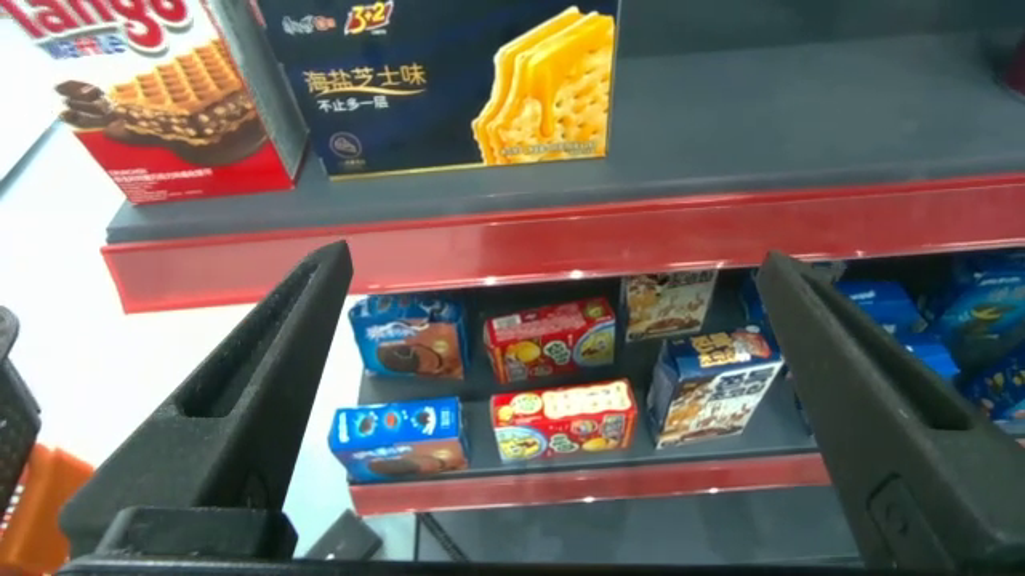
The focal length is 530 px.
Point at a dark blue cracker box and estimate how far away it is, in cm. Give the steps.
Location: (396, 440)
Edges: (331, 447), (461, 435)
Apparent size = √((461 - 331)² + (447 - 435)²) = 131 px
True size ≈ 13.0 cm
Depth = focal length × true size / apparent size = 530 × 13.0 / 131 = 52.6 cm
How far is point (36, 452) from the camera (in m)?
0.347
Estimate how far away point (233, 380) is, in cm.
8.7
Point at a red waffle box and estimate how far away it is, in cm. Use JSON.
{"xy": [180, 111], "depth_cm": 24.9}
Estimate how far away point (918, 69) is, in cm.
34.4
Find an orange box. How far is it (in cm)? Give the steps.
Location: (574, 418)
Edges: (496, 429), (636, 412)
Apparent size = √((636 - 496)² + (429 - 412)²) = 141 px
True size ≈ 13.9 cm
Depth = focal length × true size / apparent size = 530 × 13.9 / 141 = 52.2 cm
